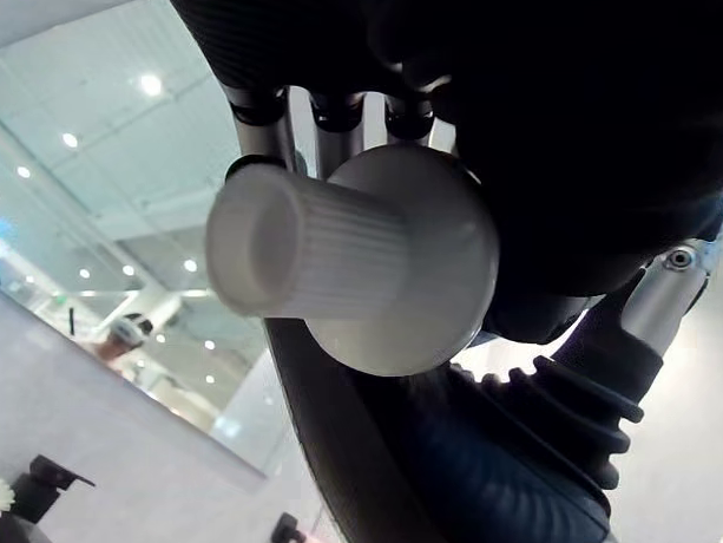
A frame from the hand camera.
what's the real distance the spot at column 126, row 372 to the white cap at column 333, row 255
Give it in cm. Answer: 64.0 centimeters
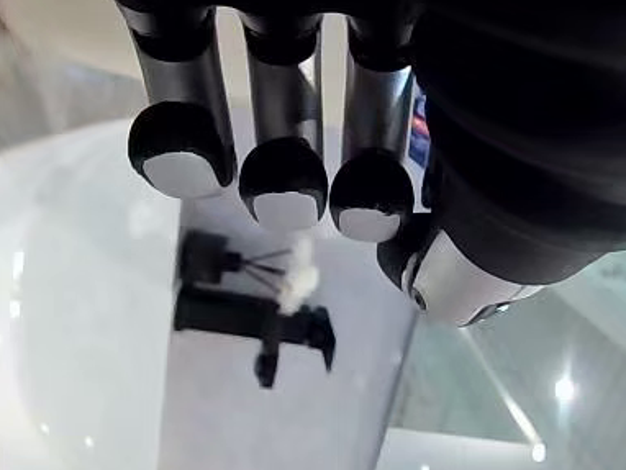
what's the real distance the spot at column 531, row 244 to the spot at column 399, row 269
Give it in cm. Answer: 4.6 centimeters
